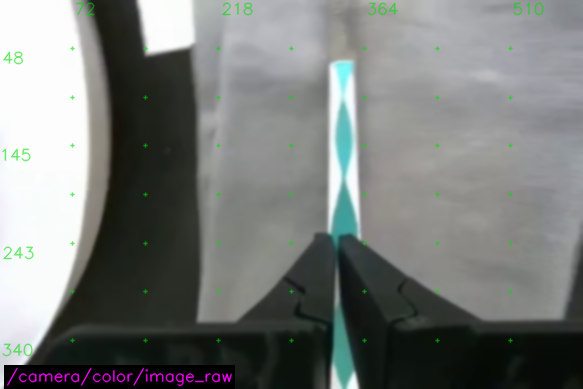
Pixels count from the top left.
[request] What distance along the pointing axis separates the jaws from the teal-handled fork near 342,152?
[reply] 1.5 centimeters.
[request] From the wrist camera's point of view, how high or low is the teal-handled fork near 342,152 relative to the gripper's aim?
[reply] Up 2.9 centimeters.
